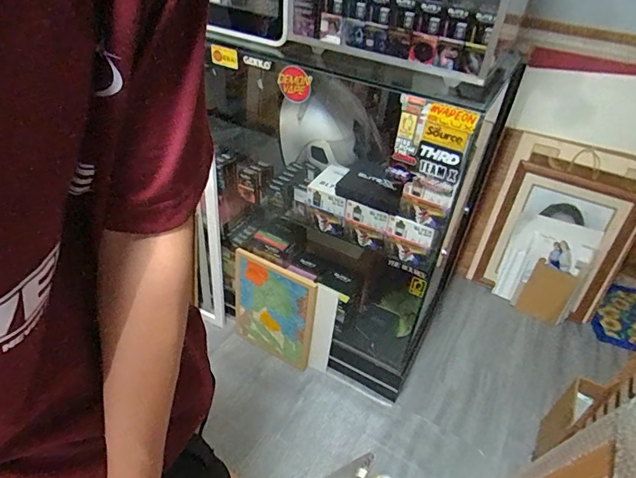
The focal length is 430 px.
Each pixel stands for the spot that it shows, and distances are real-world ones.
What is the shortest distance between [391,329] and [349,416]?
0.288 meters

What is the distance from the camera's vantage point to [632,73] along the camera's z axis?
1432 millimetres

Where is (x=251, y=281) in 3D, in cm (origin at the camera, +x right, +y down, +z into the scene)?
(-20.4, 13.0, 131.8)

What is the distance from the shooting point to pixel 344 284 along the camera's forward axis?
1.261 metres

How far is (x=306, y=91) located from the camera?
35.23 inches

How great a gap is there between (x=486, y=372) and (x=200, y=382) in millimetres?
1275

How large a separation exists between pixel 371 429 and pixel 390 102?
94.9 cm

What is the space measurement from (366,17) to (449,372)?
1138 mm

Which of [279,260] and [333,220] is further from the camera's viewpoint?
[279,260]

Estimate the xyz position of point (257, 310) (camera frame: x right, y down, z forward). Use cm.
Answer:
(-19.2, 22.6, 136.5)

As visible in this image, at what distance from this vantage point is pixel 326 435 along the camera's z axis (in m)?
1.235

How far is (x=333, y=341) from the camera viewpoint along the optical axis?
4.301 feet

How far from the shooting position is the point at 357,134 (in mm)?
1205

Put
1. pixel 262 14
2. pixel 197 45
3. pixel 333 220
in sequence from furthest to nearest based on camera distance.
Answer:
1. pixel 333 220
2. pixel 262 14
3. pixel 197 45

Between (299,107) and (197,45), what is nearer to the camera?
(197,45)

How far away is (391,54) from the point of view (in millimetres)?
808

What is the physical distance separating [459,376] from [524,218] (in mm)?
637

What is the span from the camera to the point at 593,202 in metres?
1.511

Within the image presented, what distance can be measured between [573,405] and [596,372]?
48.7cm

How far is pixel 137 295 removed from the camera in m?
0.336

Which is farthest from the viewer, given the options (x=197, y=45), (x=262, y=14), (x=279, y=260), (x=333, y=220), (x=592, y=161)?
(x=592, y=161)

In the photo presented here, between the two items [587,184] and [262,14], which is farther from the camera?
[587,184]

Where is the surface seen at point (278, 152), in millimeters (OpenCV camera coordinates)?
(-112, -247, 1223)
